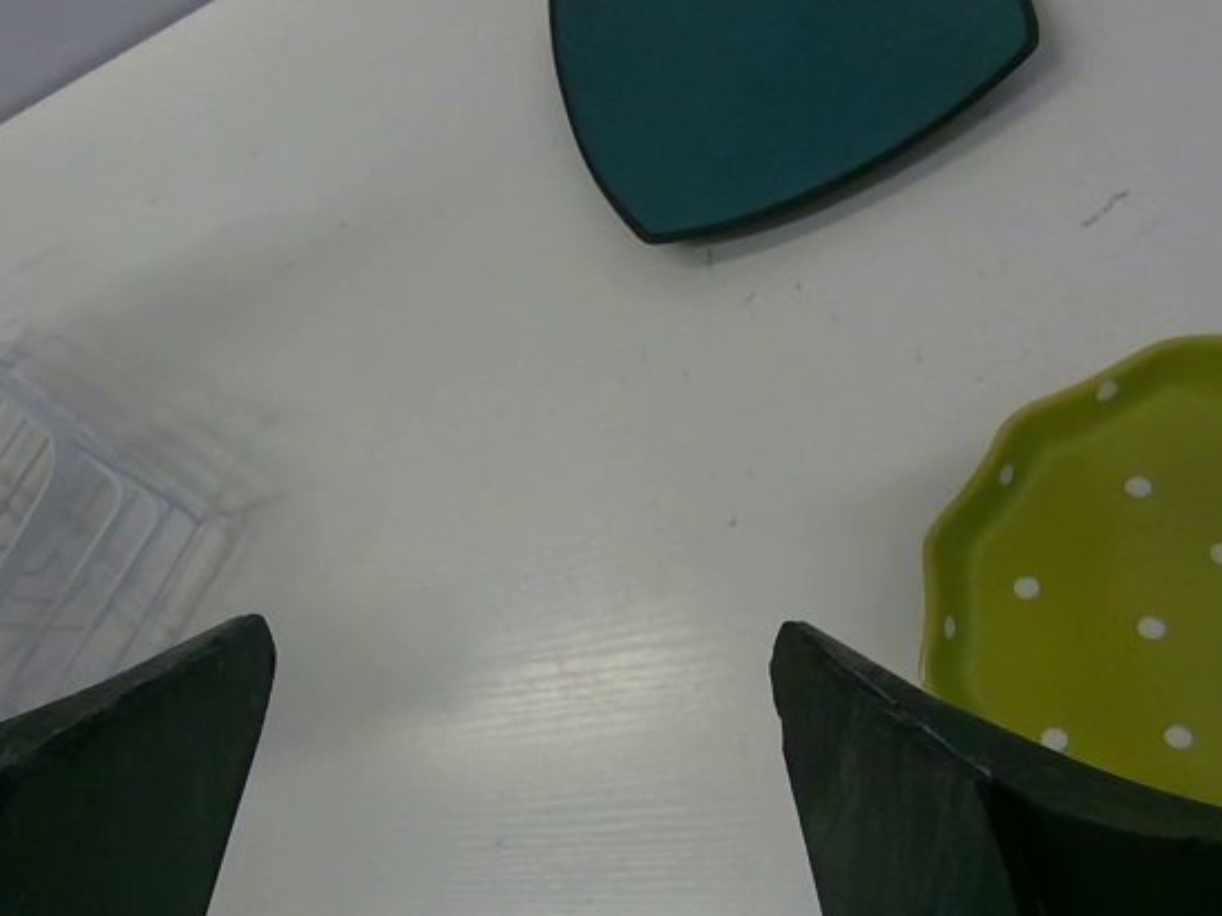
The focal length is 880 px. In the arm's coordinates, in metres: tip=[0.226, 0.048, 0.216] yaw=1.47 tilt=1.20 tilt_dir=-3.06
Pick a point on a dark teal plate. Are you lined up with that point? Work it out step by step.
Dark teal plate: at (778, 88)
Going straight down, the gripper lands at: (777, 720)
Error right in the image ≈ 0.023 m
Error up in the image ≈ 0.266 m
Image right, in the arm's axes = (cos(yaw), sin(yaw)) = (cos(1.47), sin(1.47)) = (0.101, 0.995)
Image up, in the arm's axes = (-sin(yaw), cos(yaw)) = (-0.995, 0.101)
Move = error right · image right + error up · image up = 0.023 · (0.101, 0.995) + 0.266 · (-0.995, 0.101) = (-0.262, 0.050) m
New position = tip + move = (0.226, 0.048) + (-0.262, 0.050) = (-0.036, 0.098) m
Length of the move = √((-0.262)² + 0.050²) = 0.267 m
Lined up (within 0.02 m)? 0.267 ≥ 0.02, so no
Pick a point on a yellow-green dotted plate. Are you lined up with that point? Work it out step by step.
Yellow-green dotted plate: at (1113, 581)
Going straight down, the gripper lands at: (777, 720)
Error right in the image ≈ 0.115 m
Error up in the image ≈ 0.042 m
Image right, in the arm's axes = (cos(yaw), sin(yaw)) = (cos(1.47), sin(1.47)) = (0.101, 0.995)
Image up, in the arm's axes = (-sin(yaw), cos(yaw)) = (-0.995, 0.101)
Move = error right · image right + error up · image up = 0.115 · (0.101, 0.995) + 0.042 · (-0.995, 0.101) = (-0.030, 0.119) m
New position = tip + move = (0.226, 0.048) + (-0.030, 0.119) = (0.196, 0.167) m
Length of the move = √((-0.030)² + 0.119²) = 0.123 m
Lined up (within 0.02 m)? 0.123 ≥ 0.02, so no
